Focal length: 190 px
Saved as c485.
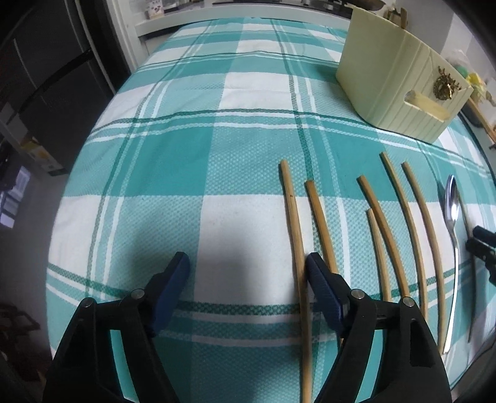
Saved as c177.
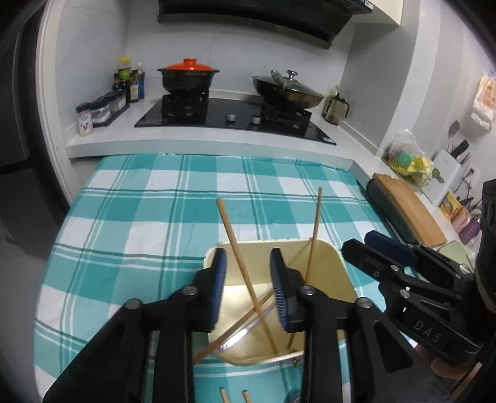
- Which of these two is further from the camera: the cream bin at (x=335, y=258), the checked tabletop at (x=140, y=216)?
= checked tabletop
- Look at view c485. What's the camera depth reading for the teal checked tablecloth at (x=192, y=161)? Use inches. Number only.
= 5.9
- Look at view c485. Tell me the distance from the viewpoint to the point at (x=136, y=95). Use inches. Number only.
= 7.8
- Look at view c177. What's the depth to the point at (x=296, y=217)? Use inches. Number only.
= 16.7
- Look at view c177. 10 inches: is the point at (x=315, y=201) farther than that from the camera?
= yes
